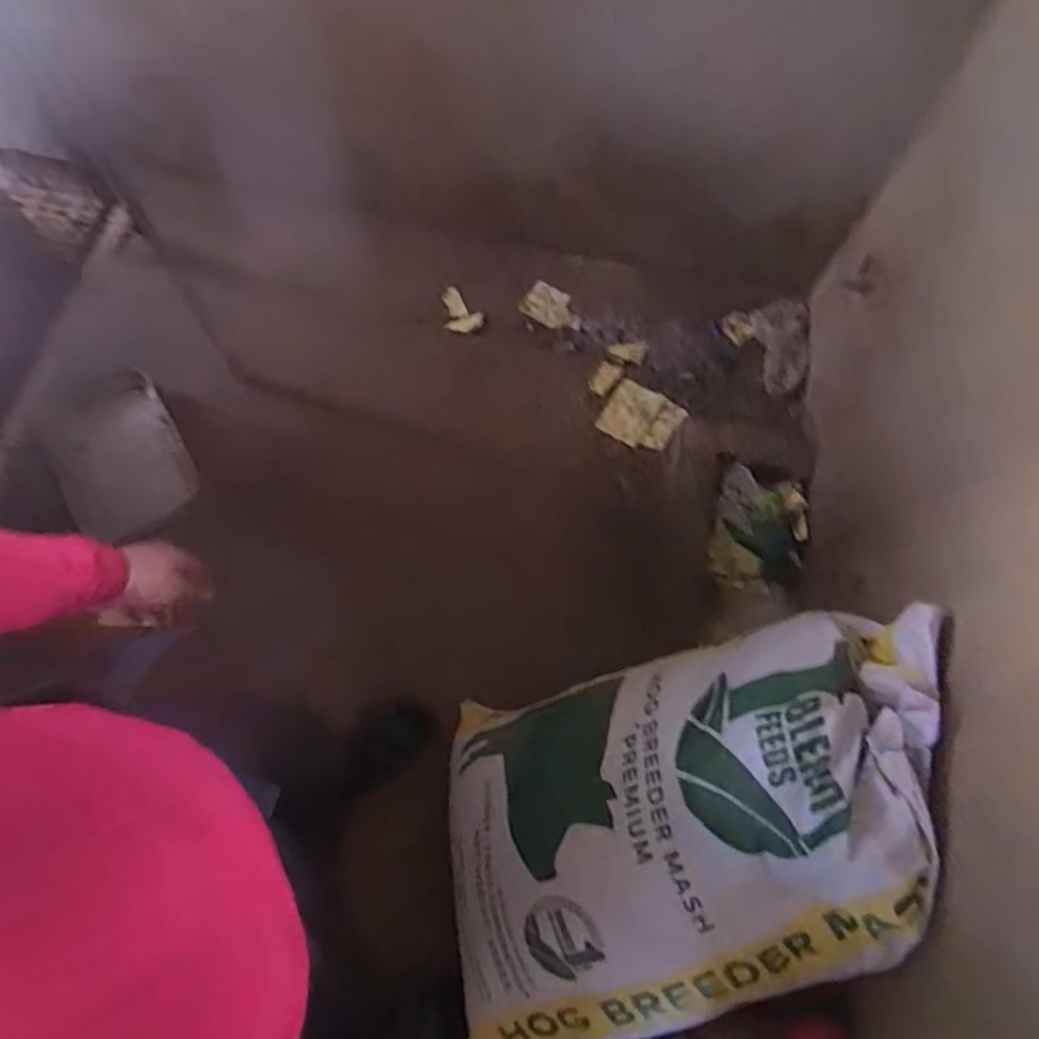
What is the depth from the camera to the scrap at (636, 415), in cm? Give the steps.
Edges: (607, 399), (674, 436)
Actual span across the line of sight: about 17.8 cm
Span in the image = sqrt((674 - 607)^2 + (436 - 399)^2) = 77 px
Focal length: about 700 px
Depth = focal length * actual span / span in the image = 700 * 17.8 / 77 = 161.8 cm
